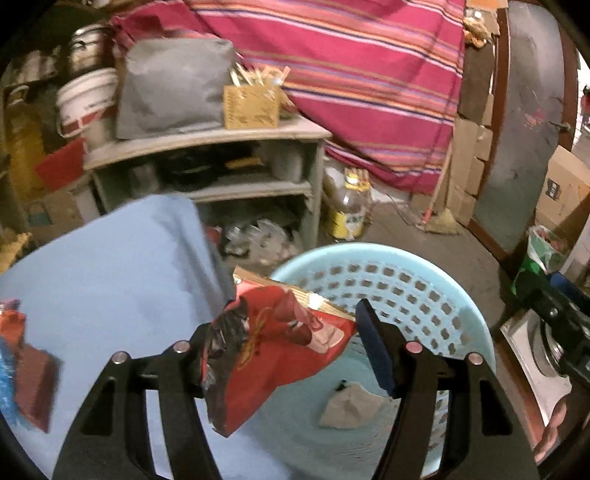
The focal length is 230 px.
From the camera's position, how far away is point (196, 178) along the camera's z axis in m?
0.667

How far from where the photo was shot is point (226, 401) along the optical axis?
0.064 m

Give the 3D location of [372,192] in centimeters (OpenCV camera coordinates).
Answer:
(46.4, -29.9, 129.0)

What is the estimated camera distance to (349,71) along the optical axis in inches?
29.45

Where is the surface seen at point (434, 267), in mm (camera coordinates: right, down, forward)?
(167, 29, 236)

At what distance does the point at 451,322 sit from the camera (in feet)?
0.695

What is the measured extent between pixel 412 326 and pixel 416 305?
38 millimetres

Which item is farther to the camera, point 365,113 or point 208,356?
point 365,113

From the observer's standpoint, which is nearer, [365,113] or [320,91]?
[320,91]

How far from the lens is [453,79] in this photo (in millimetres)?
793

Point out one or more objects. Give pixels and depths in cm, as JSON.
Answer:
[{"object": "light blue slotted basket", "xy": [369, 251], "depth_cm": 26.0}, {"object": "crumpled red snack bag", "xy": [273, 343], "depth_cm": 8.8}, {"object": "beige crumpled wad", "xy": [350, 406], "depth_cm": 28.1}]

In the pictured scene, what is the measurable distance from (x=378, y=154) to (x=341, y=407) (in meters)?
1.099

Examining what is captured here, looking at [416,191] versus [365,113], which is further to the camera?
[416,191]

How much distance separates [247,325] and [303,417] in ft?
1.001

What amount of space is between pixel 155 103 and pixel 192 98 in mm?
135

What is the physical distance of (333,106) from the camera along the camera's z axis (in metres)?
0.847

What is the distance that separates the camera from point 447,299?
0.221m

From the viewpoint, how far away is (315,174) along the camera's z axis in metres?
0.677
